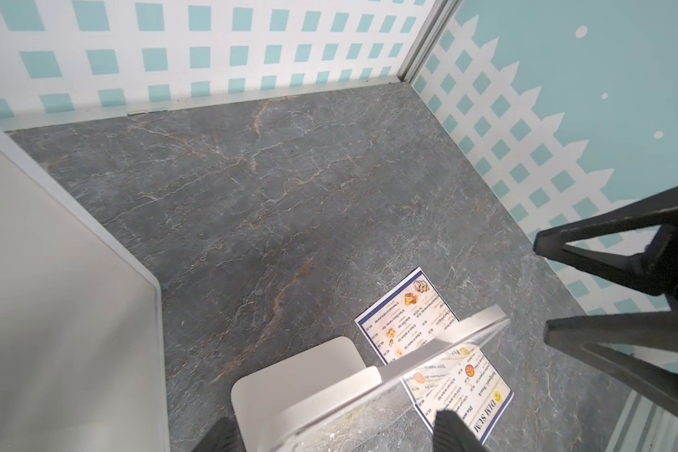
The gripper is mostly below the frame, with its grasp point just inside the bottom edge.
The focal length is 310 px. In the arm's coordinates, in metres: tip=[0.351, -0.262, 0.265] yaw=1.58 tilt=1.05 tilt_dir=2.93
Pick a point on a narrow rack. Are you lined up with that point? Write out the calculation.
Narrow rack: pixel (316, 404)
Spot straight below the gripper: (292, 443)
Gap right in the picture: about 0.009 m
Gap up in the picture: about 0.014 m
Picture right, in the arm's axes = (cos(yaw), sin(yaw)) = (cos(1.58), sin(1.58)) = (-0.009, 1.000)
Picture up, in the arm's axes = (-sin(yaw), cos(yaw)) = (-1.000, -0.009)
Move = gap right * picture right + gap up * picture up = 0.009 * (-0.009, 1.000) + 0.014 * (-1.000, -0.009) = (-0.014, 0.009) m
New position = tip + move = (0.351, -0.262) + (-0.014, 0.009) = (0.337, -0.253) m
Distance to move = sqrt((-0.014)^2 + 0.009^2) = 0.017 m
Lined up (within 0.02 m)? 0.017 < 0.02, so yes
